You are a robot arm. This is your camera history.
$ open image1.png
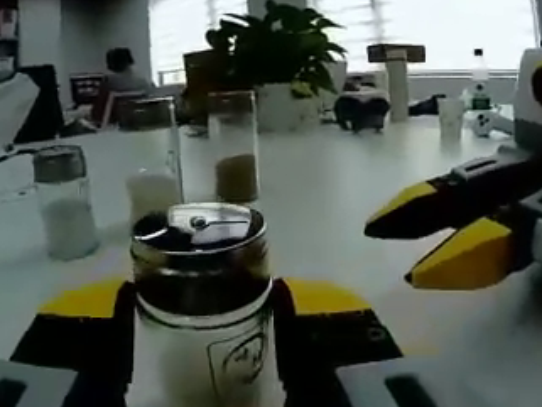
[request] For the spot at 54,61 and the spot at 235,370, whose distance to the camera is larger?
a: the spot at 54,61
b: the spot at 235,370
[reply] a
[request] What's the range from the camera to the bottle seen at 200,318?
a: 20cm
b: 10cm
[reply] b
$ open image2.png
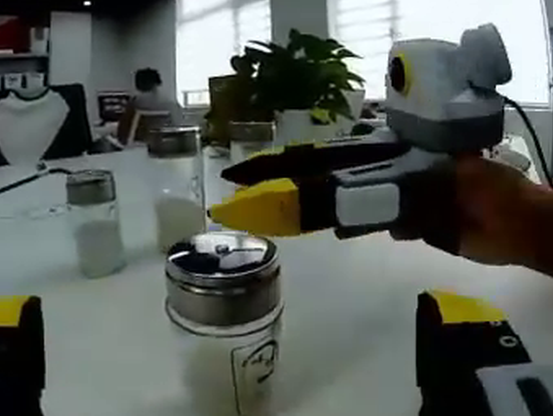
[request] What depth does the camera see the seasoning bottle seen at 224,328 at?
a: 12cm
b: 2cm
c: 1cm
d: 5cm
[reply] a
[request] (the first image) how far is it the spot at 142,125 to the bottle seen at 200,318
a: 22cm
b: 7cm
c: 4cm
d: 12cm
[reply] a
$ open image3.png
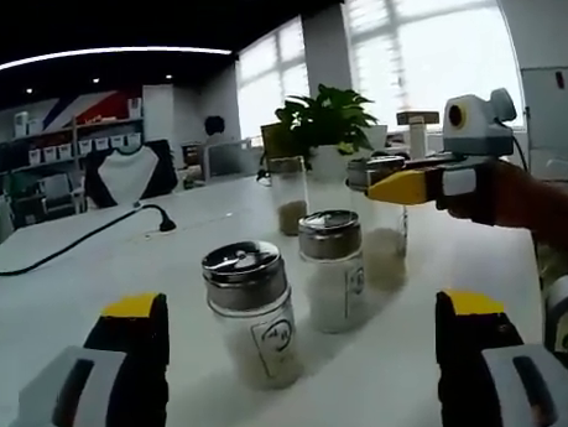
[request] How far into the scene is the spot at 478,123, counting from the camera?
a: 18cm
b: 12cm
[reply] a
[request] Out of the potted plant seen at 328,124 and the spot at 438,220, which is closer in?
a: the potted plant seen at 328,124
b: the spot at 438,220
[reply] b
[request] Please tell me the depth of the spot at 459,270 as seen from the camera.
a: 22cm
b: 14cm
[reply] a
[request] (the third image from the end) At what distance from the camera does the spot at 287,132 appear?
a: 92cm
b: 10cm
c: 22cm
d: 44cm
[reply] a
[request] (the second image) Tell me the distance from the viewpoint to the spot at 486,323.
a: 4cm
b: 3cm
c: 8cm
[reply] c
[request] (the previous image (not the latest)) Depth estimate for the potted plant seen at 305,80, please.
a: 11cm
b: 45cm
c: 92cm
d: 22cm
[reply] c
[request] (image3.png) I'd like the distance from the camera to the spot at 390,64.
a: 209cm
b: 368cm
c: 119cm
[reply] a
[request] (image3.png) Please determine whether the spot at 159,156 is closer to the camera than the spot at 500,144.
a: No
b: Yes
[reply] a
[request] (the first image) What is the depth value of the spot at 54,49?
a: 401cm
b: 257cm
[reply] a
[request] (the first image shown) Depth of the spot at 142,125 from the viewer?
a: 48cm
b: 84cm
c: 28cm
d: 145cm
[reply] c
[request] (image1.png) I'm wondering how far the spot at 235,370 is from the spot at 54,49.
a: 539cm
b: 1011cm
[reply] a
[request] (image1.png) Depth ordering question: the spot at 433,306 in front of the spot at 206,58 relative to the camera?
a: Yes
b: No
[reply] a
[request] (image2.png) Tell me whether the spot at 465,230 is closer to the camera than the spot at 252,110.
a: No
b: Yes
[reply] b
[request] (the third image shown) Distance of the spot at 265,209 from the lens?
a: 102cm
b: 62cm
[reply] b
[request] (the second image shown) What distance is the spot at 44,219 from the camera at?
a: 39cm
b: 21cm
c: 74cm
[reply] a
